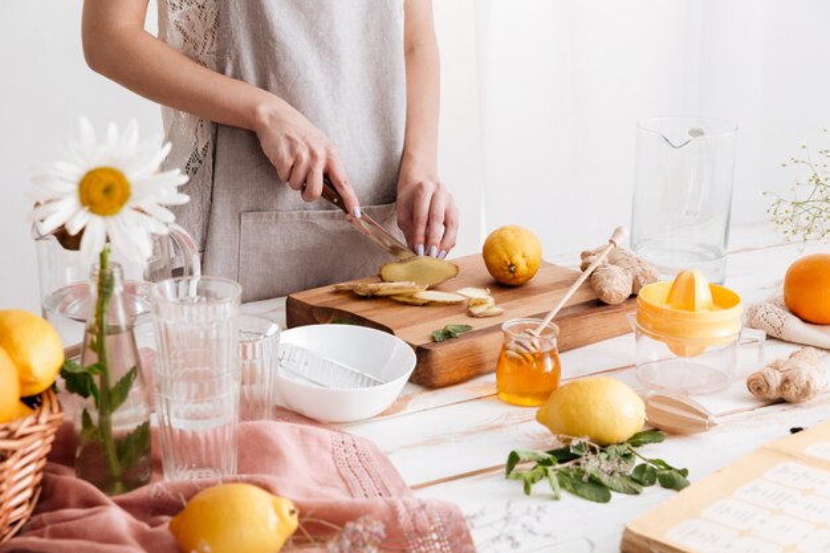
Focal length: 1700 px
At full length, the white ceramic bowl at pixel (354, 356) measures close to 0.13 m.
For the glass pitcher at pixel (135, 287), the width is 0.15 m.
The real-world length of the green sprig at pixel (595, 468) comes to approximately 0.14 m.
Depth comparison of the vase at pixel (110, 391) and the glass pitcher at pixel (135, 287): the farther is the glass pitcher.
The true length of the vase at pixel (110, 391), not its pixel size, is 0.18 m.
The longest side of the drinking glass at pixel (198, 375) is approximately 0.15 m.
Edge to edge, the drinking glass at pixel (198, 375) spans 0.06 m.
